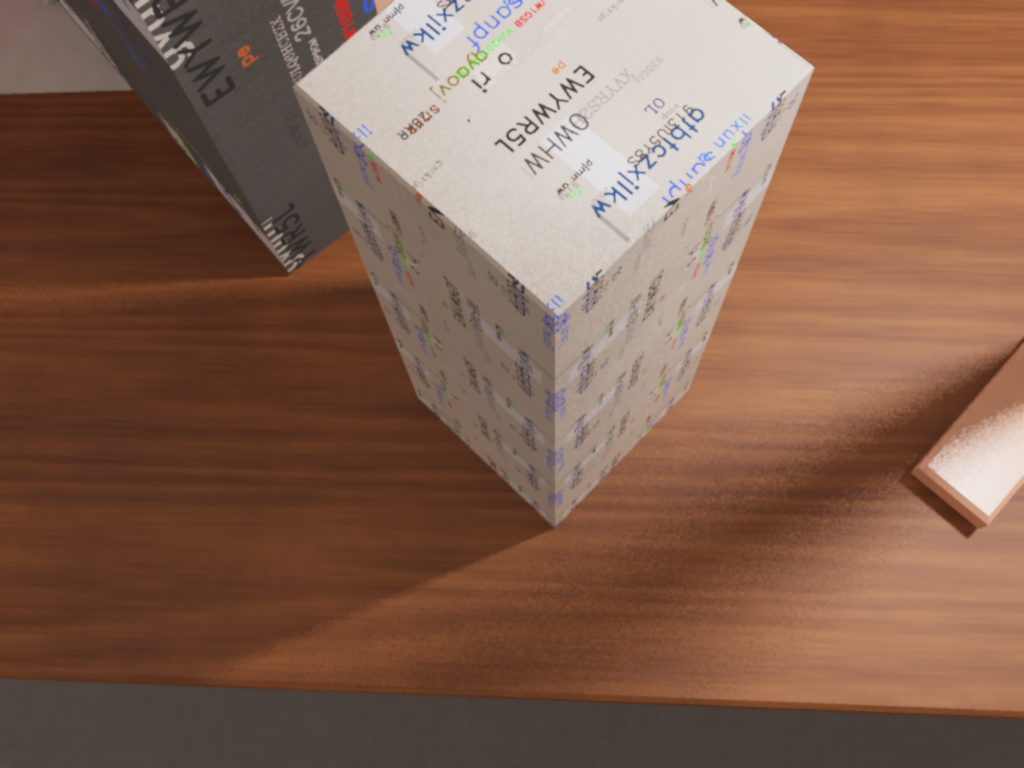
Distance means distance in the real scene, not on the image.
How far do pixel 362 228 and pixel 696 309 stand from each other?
0.314ft

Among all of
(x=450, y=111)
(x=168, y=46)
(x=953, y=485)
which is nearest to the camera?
(x=450, y=111)

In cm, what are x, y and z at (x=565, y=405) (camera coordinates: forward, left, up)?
(25.0, -1.3, -0.5)

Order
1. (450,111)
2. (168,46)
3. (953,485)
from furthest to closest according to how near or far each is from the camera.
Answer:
(953,485) > (168,46) > (450,111)

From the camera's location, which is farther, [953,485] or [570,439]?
[953,485]

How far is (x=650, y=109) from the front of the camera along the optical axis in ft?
0.667

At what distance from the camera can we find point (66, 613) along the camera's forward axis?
38.3 centimetres

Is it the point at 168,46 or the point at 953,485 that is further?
the point at 953,485

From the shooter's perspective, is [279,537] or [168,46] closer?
[168,46]

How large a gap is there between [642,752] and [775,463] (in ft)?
2.744

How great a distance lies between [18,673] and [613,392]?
24.4 centimetres

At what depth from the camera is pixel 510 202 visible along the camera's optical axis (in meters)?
0.198

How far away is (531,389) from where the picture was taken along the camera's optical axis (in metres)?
0.247

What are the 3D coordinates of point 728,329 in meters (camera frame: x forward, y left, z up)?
(0.407, -0.083, 0.021)

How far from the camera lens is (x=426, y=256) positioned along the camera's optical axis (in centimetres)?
22.9

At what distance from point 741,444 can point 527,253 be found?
219 millimetres

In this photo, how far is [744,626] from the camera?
0.372m

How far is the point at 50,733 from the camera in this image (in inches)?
46.07

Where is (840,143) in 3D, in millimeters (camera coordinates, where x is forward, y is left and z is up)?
(430, -133, 97)

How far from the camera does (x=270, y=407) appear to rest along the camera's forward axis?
40.4cm

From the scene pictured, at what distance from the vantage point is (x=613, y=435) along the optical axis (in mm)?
337

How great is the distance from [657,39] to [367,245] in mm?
93

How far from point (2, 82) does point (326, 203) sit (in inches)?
6.67
